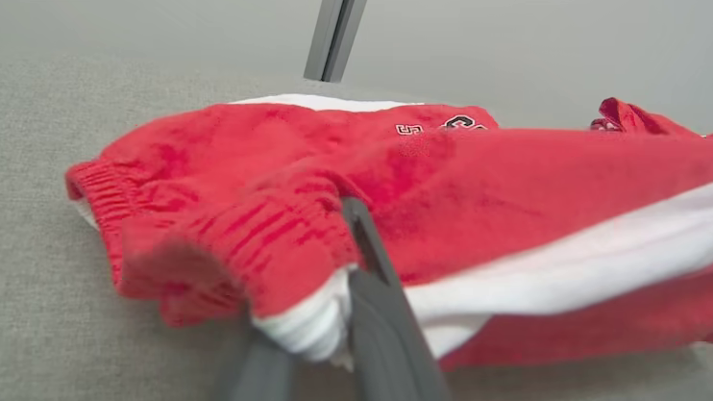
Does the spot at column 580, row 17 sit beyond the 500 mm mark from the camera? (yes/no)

Yes

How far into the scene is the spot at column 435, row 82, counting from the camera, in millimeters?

793 mm

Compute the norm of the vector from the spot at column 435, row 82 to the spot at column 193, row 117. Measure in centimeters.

62.6 cm

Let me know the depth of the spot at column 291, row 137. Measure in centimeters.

25.0 cm

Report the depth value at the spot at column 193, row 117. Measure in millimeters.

226 mm

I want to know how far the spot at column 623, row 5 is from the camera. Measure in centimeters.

78.0 cm

